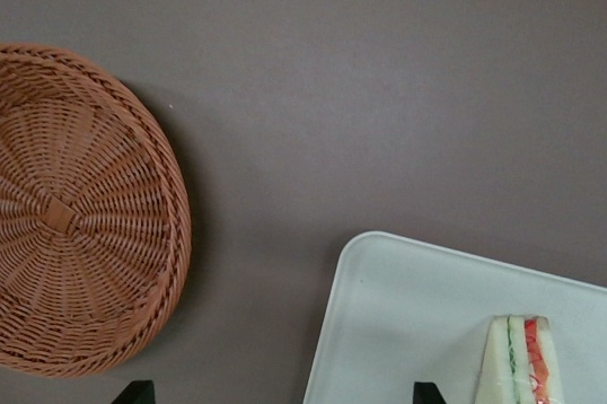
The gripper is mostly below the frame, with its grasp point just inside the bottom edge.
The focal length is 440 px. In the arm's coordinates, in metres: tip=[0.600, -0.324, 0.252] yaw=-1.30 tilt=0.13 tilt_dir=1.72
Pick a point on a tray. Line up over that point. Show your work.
Tray: pixel (413, 304)
Where the gripper would land: (338, 264)
Gap right in the picture ≈ 0.069 m
Gap up in the picture ≈ -0.038 m
Picture right, in the arm's axes = (cos(yaw), sin(yaw)) = (cos(-1.30), sin(-1.30)) = (0.267, -0.964)
Picture up, in the arm's axes = (-sin(yaw), cos(yaw)) = (0.964, 0.267)
Move = gap right × picture right + gap up × picture up = 0.069 × (0.267, -0.964) + (-0.038) × (0.964, 0.267) = (-0.018, -0.077) m
New position = tip + move = (0.600, -0.324) + (-0.018, -0.077) = (0.582, -0.401) m
Length of the move = √((-0.018)² + (-0.077)²) = 0.079 m
Lined up before the move (within 0.02 m)? 0.079 ≥ 0.02, so no
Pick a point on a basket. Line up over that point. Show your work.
Basket: pixel (72, 208)
Where the gripper would land: (338, 264)
Gap right in the picture ≈ -0.258 m
Gap up in the picture ≈ 0.052 m
Picture right, in the arm's axes = (cos(yaw), sin(yaw)) = (cos(-1.30), sin(-1.30)) = (0.267, -0.964)
Picture up, in the arm's axes = (-sin(yaw), cos(yaw)) = (0.964, 0.267)
Move = gap right × picture right + gap up × picture up = -0.258 × (0.267, -0.964) + 0.052 × (0.964, 0.267) = (-0.019, 0.263) m
New position = tip + move = (0.600, -0.324) + (-0.019, 0.263) = (0.581, -0.061) m
Length of the move = √((-0.019)² + 0.263²) = 0.264 m
Lined up before the move (within 0.02 m)? 0.264 ≥ 0.02, so no
